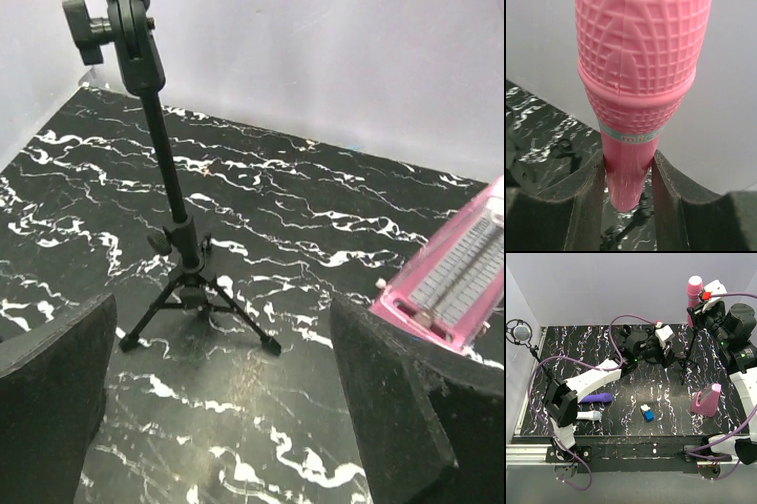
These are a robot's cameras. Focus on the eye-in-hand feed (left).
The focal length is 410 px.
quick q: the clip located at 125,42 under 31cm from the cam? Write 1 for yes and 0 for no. 1
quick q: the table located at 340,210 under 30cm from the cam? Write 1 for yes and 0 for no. 0
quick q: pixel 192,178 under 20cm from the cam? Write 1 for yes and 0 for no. 0
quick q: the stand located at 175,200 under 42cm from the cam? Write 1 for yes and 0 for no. 1
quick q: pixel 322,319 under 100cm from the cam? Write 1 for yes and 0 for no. 1
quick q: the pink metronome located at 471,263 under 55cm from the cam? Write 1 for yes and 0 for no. 1
